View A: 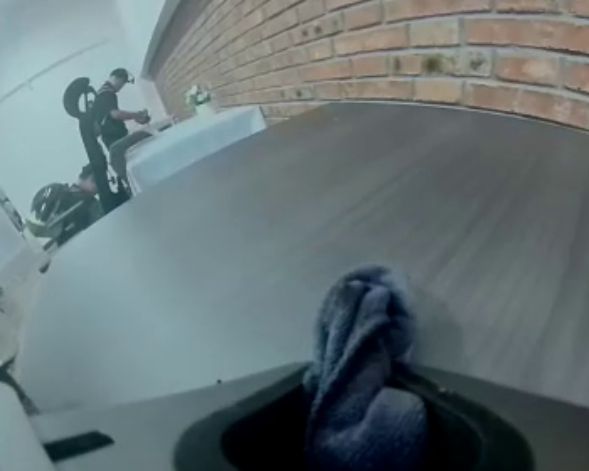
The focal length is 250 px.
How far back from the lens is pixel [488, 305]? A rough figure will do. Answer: 12 cm
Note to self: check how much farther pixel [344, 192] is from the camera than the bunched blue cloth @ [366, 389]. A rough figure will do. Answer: 19 cm
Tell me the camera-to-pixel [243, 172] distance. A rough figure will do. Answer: 42 cm
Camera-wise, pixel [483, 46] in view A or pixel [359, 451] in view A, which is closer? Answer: pixel [359, 451] in view A
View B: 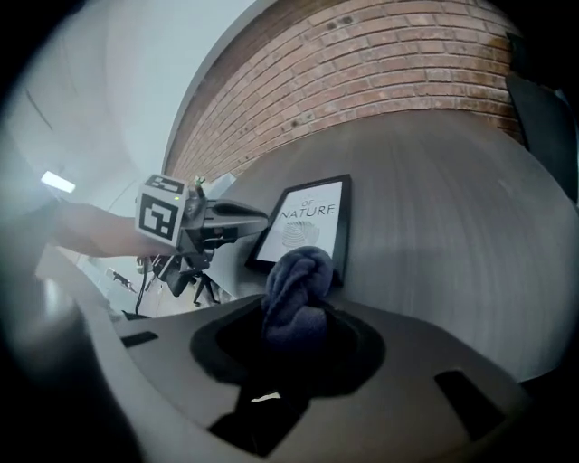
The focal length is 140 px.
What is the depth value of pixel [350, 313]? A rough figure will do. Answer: 6 cm
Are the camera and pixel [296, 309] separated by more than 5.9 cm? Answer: yes
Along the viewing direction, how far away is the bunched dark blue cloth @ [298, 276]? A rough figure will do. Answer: 9 cm
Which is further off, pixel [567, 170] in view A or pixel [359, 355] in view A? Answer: pixel [567, 170] in view A
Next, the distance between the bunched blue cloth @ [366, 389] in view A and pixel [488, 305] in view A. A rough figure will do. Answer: 10 cm
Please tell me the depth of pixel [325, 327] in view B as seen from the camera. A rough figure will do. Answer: 7 cm
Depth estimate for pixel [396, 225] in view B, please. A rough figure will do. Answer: 15 cm
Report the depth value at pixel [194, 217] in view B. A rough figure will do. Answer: 17 cm
